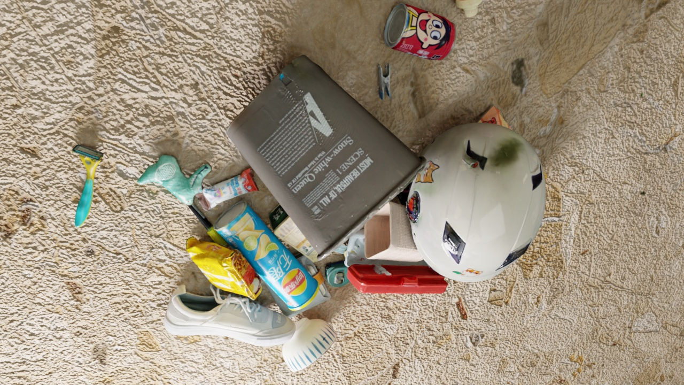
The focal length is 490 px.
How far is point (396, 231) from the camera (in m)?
0.847
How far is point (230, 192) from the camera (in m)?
0.796
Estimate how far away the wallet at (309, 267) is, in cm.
95.0
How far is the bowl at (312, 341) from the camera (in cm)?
98.6
